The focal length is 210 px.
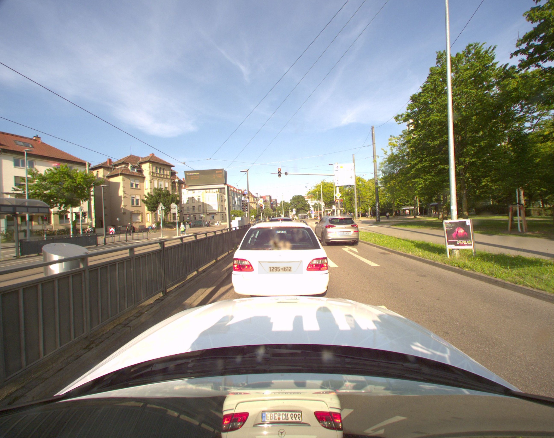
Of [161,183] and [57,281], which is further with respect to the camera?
[161,183]

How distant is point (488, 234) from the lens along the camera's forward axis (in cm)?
1062

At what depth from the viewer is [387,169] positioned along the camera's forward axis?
24780mm

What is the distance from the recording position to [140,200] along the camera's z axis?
39.9 metres

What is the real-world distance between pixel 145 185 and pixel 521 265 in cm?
5719

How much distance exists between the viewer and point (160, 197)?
139 ft

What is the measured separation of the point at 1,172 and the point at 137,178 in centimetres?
1892

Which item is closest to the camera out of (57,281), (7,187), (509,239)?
(57,281)

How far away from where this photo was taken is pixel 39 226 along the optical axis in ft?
104

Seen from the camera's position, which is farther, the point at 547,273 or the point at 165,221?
the point at 165,221

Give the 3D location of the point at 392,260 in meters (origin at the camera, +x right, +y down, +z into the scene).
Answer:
(3.85, 1.46, 7.18)

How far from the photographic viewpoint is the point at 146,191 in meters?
47.4

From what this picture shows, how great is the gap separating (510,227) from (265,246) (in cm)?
1885

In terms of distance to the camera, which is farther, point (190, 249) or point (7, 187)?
point (7, 187)

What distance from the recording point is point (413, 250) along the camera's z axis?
8.17m

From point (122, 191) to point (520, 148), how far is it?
56.7 metres

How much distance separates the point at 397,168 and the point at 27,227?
52.3 meters

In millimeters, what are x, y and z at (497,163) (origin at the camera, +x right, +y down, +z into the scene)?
(13426, -3339, 12866)

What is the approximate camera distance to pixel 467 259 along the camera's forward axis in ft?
20.3

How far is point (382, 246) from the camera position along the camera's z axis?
31.9ft

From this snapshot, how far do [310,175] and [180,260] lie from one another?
1649 centimetres

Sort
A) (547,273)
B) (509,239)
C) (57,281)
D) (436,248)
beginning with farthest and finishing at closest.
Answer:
(509,239), (436,248), (57,281), (547,273)

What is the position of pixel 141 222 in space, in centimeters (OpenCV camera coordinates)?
(-3163, 112, 4706)
